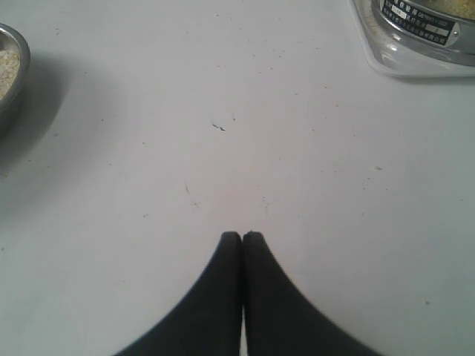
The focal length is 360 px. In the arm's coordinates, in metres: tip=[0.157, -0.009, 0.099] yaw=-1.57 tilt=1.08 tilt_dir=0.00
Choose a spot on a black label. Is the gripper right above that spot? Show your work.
Black label: pixel (429, 27)
Where the gripper would land: (237, 349)
Gap right in the image ≈ 0.180 m
Gap up in the image ≈ 0.269 m
Image right, in the arm's axes = (cos(yaw), sin(yaw)) = (cos(-1.57), sin(-1.57)) = (0.001, -1.000)
Image up, in the arm's axes = (-sin(yaw), cos(yaw)) = (1.000, 0.001)
Move = gap right * image right + gap up * image up = 0.180 * (0.001, -1.000) + 0.269 * (1.000, 0.001) = (0.269, -0.180) m
New position = tip + move = (0.157, -0.009) + (0.269, -0.180) = (0.426, -0.189) m
Length of the move = sqrt(0.269^2 + (-0.180)^2) = 0.324 m
Lined up (within 0.02 m)? 0.324 >= 0.02, so no
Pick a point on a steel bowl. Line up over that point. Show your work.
Steel bowl: pixel (12, 41)
Where the gripper would land: (237, 349)
Gap right in the image ≈ -0.218 m
Gap up in the image ≈ 0.267 m
Image right, in the arm's axes = (cos(yaw), sin(yaw)) = (cos(-1.57), sin(-1.57)) = (0.001, -1.000)
Image up, in the arm's axes = (-sin(yaw), cos(yaw)) = (1.000, 0.001)
Move = gap right * image right + gap up * image up = -0.218 * (0.001, -1.000) + 0.267 * (1.000, 0.001) = (0.267, 0.218) m
New position = tip + move = (0.157, -0.009) + (0.267, 0.218) = (0.424, 0.209) m
Length of the move = sqrt(0.267^2 + 0.218^2) = 0.345 m
Lined up already (within 0.02 m)? 0.345 >= 0.02, so no
